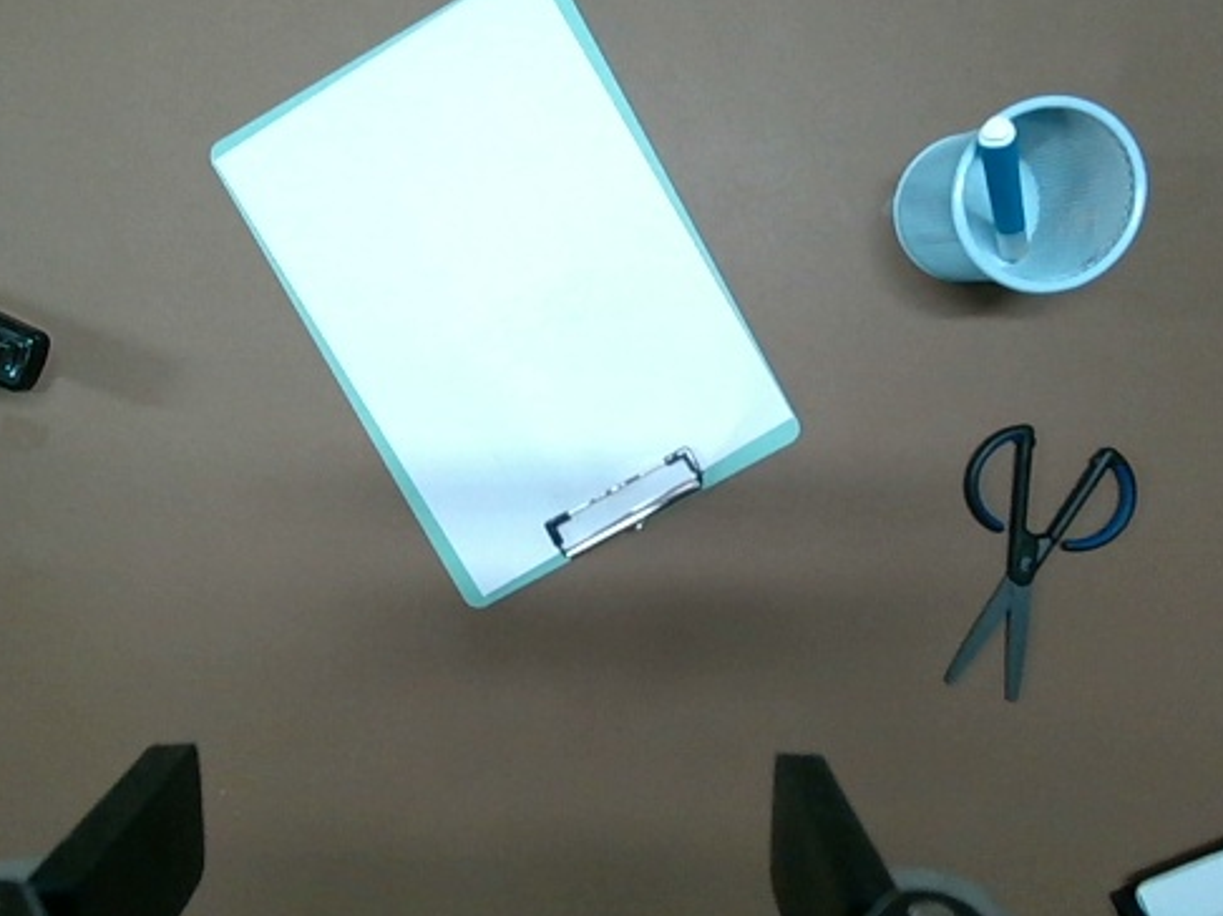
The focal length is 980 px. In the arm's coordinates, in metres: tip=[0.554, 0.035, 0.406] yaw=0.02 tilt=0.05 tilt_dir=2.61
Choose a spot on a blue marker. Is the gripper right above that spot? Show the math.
Blue marker: pixel (997, 139)
Going straight down, the gripper lands at: (563, 461)
Gap right in the picture: about 0.197 m
Gap up in the picture: about 0.156 m
Picture right, in the arm's axes = (cos(yaw), sin(yaw)) = (cos(0.02), sin(0.02)) = (1.000, 0.020)
Picture up, in the arm's axes = (-sin(yaw), cos(yaw)) = (-0.020, 1.000)
Move = gap right * picture right + gap up * picture up = 0.197 * (1.000, 0.020) + 0.156 * (-0.020, 1.000) = (0.194, 0.160) m
New position = tip + move = (0.554, 0.035) + (0.194, 0.160) = (0.748, 0.195) m
Distance to move = sqrt(0.194^2 + 0.160^2) = 0.251 m
Lined up (within 0.02 m)? 0.251 >= 0.02, so no
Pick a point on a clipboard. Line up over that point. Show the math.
Clipboard: pixel (461, 205)
Going straight down, the gripper lands at: (563, 461)
Gap right in the picture: about -0.056 m
Gap up in the picture: about 0.147 m
Picture right, in the arm's axes = (cos(yaw), sin(yaw)) = (cos(0.02), sin(0.02)) = (1.000, 0.020)
Picture up, in the arm's axes = (-sin(yaw), cos(yaw)) = (-0.020, 1.000)
Move = gap right * picture right + gap up * picture up = -0.056 * (1.000, 0.020) + 0.147 * (-0.020, 1.000) = (-0.059, 0.146) m
New position = tip + move = (0.554, 0.035) + (-0.059, 0.146) = (0.495, 0.181) m
Distance to move = sqrt((-0.059)^2 + 0.146^2) = 0.157 m
Lined up before moving (within 0.02 m)? 0.157 >= 0.02, so no
